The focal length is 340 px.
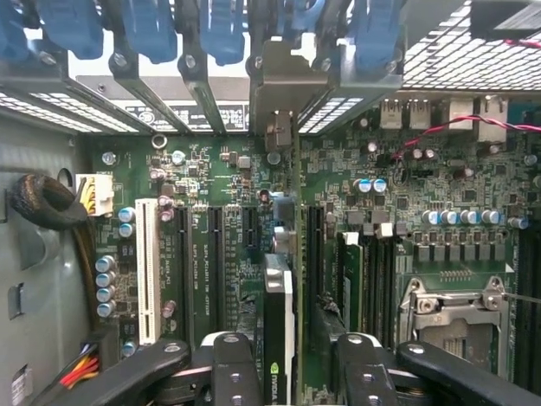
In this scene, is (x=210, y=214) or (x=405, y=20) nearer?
(x=405, y=20)

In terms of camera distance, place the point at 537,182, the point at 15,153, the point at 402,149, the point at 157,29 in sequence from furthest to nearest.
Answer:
the point at 537,182
the point at 402,149
the point at 15,153
the point at 157,29

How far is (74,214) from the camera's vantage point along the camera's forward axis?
162mm

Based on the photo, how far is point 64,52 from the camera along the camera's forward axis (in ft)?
0.322

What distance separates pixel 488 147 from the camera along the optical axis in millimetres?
213

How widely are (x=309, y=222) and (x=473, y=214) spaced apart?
0.346ft

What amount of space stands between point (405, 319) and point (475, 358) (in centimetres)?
5.8

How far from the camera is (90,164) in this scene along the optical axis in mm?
205

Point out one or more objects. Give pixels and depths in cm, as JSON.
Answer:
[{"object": "motherboard", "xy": [228, 194], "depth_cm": 21.2}, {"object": "gpu", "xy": [279, 327], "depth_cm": 13.4}]

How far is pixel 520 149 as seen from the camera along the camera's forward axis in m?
0.223

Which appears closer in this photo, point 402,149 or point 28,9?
point 28,9

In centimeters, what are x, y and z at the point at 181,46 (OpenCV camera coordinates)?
(-2.6, -4.5, 9.9)

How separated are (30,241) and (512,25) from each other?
0.198 metres

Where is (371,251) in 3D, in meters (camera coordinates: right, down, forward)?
(0.064, 0.031, 0.215)

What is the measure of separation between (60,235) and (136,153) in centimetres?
6.2

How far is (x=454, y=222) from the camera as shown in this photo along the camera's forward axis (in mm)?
216

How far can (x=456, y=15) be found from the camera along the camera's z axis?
101 mm

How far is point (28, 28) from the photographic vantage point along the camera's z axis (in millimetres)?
94
